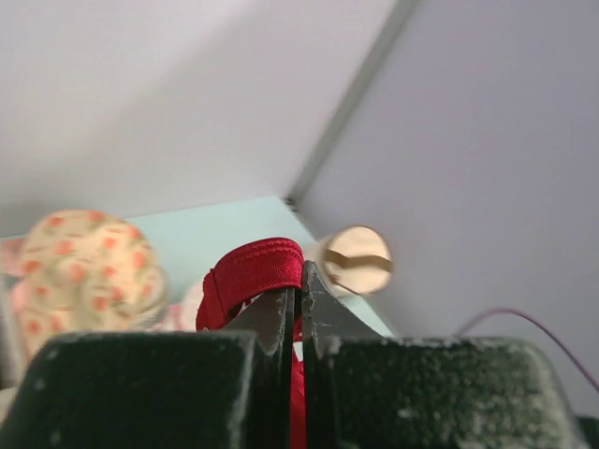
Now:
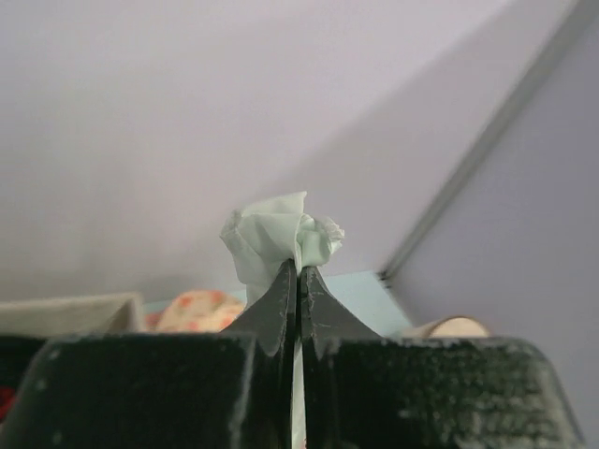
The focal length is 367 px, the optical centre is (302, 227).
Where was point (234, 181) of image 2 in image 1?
[98, 83]
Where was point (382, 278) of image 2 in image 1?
[288, 202]
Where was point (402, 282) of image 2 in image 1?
[308, 204]
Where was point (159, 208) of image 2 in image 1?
[2, 112]
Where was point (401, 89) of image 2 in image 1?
out of view
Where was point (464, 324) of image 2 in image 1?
[362, 232]
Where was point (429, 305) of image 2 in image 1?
[333, 224]
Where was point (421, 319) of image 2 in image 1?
[327, 238]
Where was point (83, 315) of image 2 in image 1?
out of view
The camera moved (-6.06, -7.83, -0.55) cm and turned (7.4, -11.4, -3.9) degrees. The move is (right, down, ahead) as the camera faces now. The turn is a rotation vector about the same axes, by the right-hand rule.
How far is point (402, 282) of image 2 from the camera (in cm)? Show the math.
Match in image 1: (308, 204)
Lens distortion: small
With the camera's turn undone = (308, 204) rotated by (-7.4, 11.4, 3.9) degrees = (382, 255)
Parallax in y = 255 − 282 = -27 px
Pixels from centre = 255 − 227 = 28 px
Depth = (focal length × move down − pixels from centre × move ahead) / parallax = (367 × (-7.83) − 28 × (-0.55)) / (-27) = (-2873.61 − (-15.4)) / (-27) = -2858.21 / (-27) = 105.9 cm
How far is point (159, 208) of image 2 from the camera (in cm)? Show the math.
Match in image 1: (2, 112)
Lens distortion: small
With the camera's turn undone = (2, 112) rotated by (-7.4, 11.4, 3.9) degrees = (120, 158)
Parallax in y = 158 − 208 = -50 px
Pixels from centre = 158 − 227 = -69 px
Depth = (focal length × move down − pixels from centre × move ahead) / parallax = (367 × (-7.83) − (-69) × (-0.55)) / (-50) = (-2873.61 − 37.95) / (-50) = -2911.56 / (-50) = 58.2 cm
